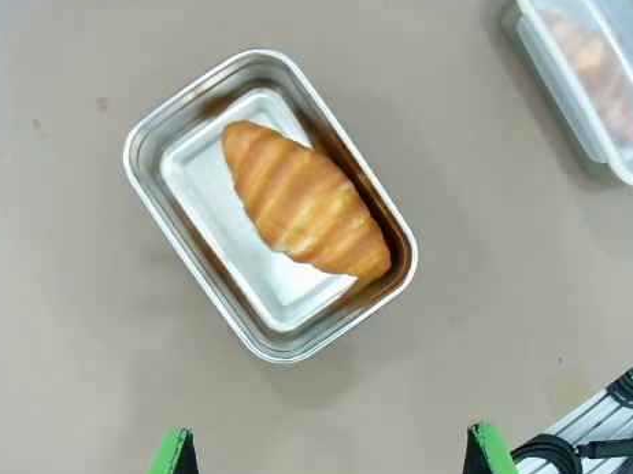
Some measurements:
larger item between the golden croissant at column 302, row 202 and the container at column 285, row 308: The container.
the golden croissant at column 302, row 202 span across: 6.7 cm.
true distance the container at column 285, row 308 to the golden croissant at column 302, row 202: 8.9 cm.
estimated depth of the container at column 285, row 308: 36.5 cm.
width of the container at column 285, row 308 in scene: 13.4 cm.
